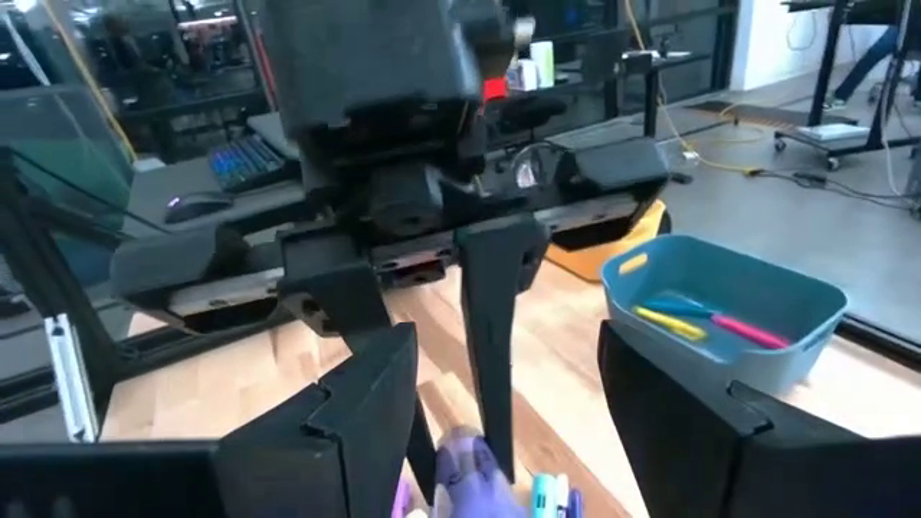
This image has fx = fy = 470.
the marker at (x=561, y=476) side relative to gripper (left/right):
right
Up/down to aim the jaws at the marker at (x=561, y=476) (camera frame):
down
